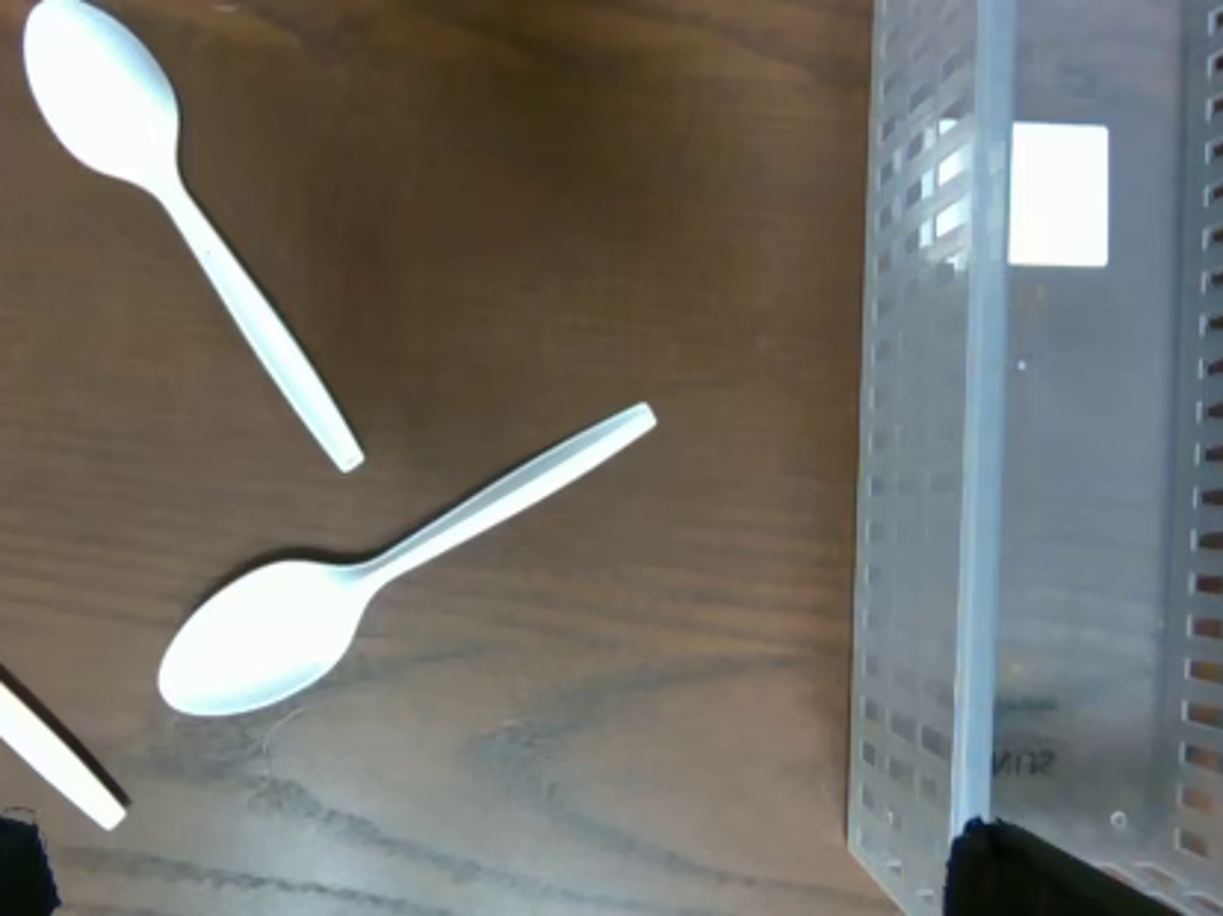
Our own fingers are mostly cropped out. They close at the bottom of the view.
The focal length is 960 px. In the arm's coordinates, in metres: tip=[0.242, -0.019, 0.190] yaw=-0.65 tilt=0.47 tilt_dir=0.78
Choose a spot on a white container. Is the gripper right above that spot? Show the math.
White container: at (1141, 518)
Going straight down, the gripper lands at: (440, 645)
Offset right in the picture ~ 0.227 m
Offset up in the picture ~ 0.042 m
Picture right, in the arm's axes = (cos(yaw), sin(yaw)) = (cos(-0.65), sin(-0.65)) = (0.796, -0.605)
Picture up, in the arm's axes = (-sin(yaw), cos(yaw)) = (0.605, 0.796)
Move = offset right * picture right + offset up * picture up = 0.227 * (0.796, -0.605) + 0.042 * (0.605, 0.796) = (0.206, -0.104) m
Goal = tip + move = (0.242, -0.019) + (0.206, -0.104) = (0.448, -0.123) m
Distance to move = sqrt(0.206**2 + (-0.104)**2) = 0.231 m
Lined up (within 0.02 m)? 0.231 >= 0.02, so no
